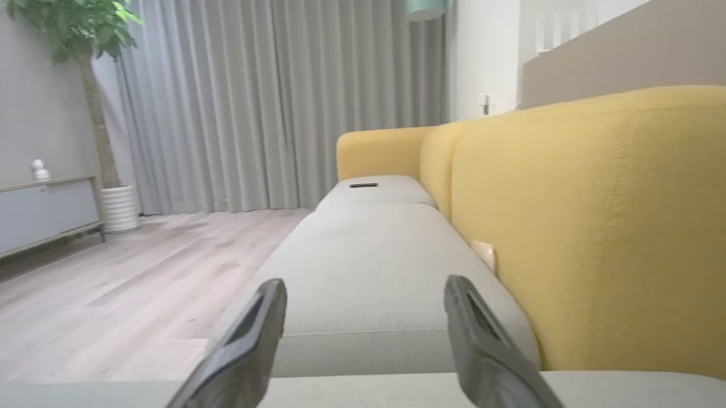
So how far is the spot at (297, 198) from the spot at (485, 279) (cm)? No need to be exact. Write numbers in words.
three hundred twenty-eight centimetres
How far away from the viewer does the spot at (151, 192) sit (cm)? No need to be exact. Write numbers in words.
three hundred ninety-four centimetres
How far do you reckon the spot at (77, 198) is from the spot at (559, 14) (cm)? No need to be exact. Write numbers in words.
two hundred ninety-nine centimetres
What's the distance from my viewpoint to the spot at (262, 233) (cm)? No need to be exact. Write numbers in words.
two hundred eighty-seven centimetres
